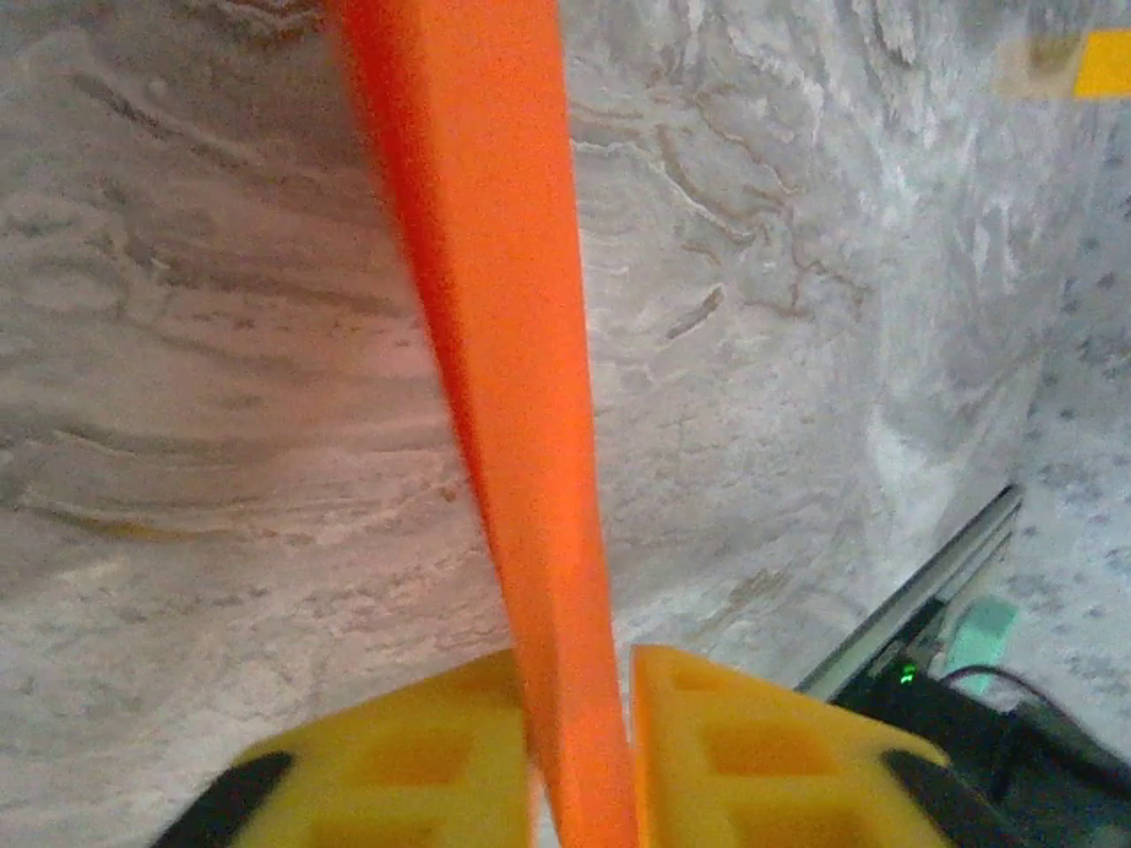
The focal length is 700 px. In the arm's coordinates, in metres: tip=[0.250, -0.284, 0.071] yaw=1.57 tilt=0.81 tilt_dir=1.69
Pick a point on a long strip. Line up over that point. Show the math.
Long strip: pixel (462, 80)
Going straight down, the gripper lands at: (363, 537)
Offset right in the picture ≈ 0.015 m
Offset up in the picture ≈ 0.078 m
Picture right, in the arm's axes = (cos(yaw), sin(yaw)) = (cos(1.57), sin(1.57)) = (0.001, 1.000)
Picture up, in the arm's axes = (-sin(yaw), cos(yaw)) = (-1.000, 0.001)
Move = offset right × picture right + offset up × picture up = 0.015 × (0.001, 1.000) + 0.078 × (-1.000, 0.001) = (-0.078, 0.015) m
New position = tip + move = (0.250, -0.284) + (-0.078, 0.015) = (0.172, -0.269) m
Distance to move = √((-0.078)² + 0.015²) = 0.079 m
Lined up before the move (within 0.02 m)? 0.079 ≥ 0.02, so no
